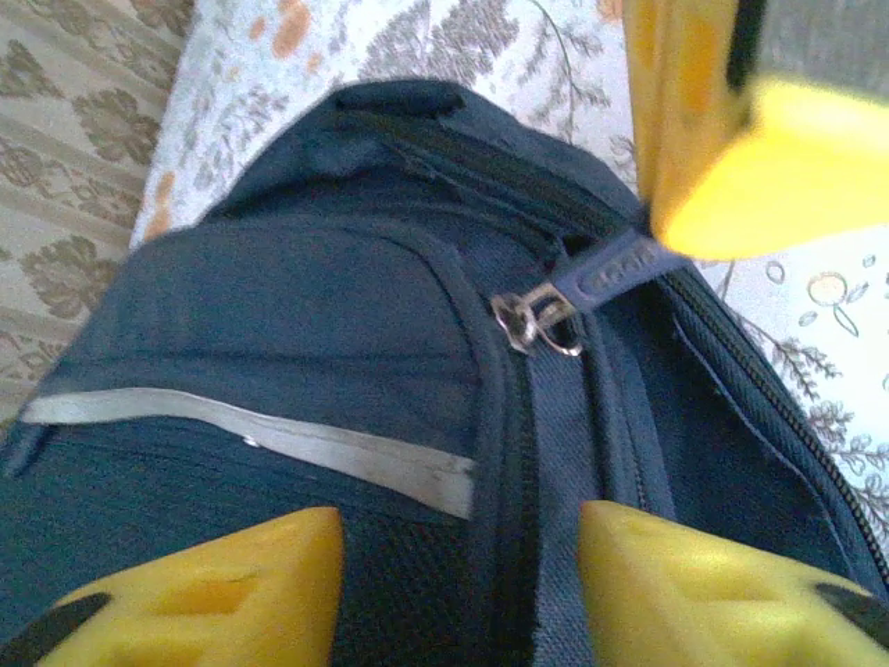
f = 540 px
As viewed by the camera, the gripper fingers sit, relative to the zip slider at (x=625, y=260), on the left.
Which way the zip slider at (x=625, y=260) moves to reach the backpack at (x=300, y=350), left or right in the image: left.
best vertical move in the frame to get closer to the zip slider at (x=625, y=260): up
The vertical direction in the image that takes the gripper away from the backpack at (x=300, y=350) is down.
